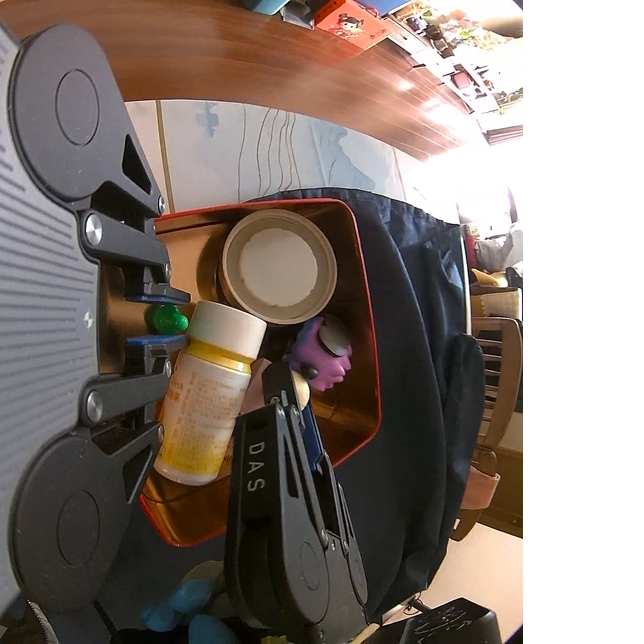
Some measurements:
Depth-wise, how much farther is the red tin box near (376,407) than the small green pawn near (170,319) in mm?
76
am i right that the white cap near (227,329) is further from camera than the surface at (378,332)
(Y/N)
N
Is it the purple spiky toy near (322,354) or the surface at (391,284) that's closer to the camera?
purple spiky toy near (322,354)
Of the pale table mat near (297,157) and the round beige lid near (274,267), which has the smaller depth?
round beige lid
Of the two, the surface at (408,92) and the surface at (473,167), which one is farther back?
surface at (473,167)
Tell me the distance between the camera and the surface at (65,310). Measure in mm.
52
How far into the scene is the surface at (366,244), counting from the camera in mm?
269
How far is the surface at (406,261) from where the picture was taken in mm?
325
